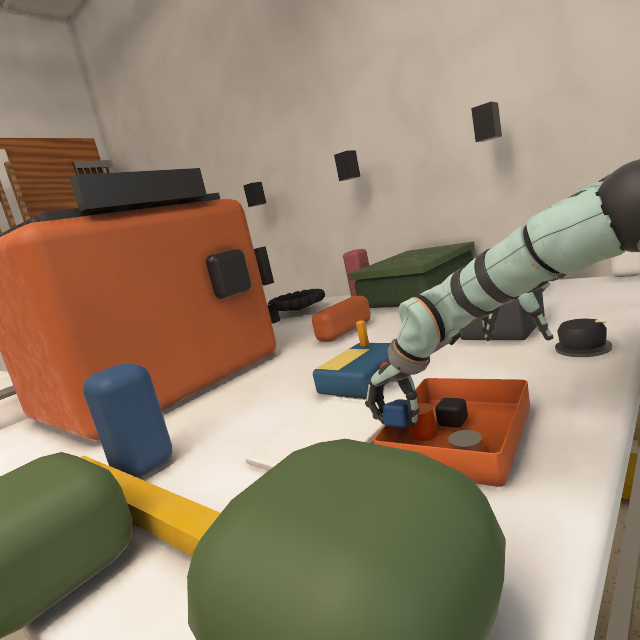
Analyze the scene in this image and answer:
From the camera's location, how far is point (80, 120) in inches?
145.86

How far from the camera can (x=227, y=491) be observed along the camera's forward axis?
0.770 metres

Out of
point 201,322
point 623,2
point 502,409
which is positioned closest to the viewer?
point 502,409

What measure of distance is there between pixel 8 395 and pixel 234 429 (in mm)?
898

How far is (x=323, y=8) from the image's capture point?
2267 mm

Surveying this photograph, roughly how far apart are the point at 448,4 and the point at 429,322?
192.9 centimetres

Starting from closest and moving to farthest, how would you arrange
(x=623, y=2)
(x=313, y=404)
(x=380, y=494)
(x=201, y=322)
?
(x=380, y=494) → (x=313, y=404) → (x=201, y=322) → (x=623, y=2)

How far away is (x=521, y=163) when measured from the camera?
1.920 m

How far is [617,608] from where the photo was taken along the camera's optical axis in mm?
1002

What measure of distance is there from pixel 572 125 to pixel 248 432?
1.739 metres

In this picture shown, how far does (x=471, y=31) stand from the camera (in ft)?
6.193

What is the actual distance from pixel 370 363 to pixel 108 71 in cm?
371.6

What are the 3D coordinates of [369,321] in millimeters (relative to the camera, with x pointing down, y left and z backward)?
(6, -194, -1739)

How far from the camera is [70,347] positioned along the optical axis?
1.032 meters

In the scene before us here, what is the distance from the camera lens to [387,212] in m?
2.388

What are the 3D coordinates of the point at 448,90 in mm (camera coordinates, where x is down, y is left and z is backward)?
(-1043, -584, -2014)

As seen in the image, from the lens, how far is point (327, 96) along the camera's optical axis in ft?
7.881

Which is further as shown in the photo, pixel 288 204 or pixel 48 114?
pixel 48 114

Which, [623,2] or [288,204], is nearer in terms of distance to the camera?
[623,2]

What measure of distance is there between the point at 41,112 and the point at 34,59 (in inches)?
15.85

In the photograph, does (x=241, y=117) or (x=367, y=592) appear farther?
(x=241, y=117)

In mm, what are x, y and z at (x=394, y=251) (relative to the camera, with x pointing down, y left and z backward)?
(-376, -409, -2432)

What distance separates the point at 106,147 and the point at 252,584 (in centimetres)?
431.1
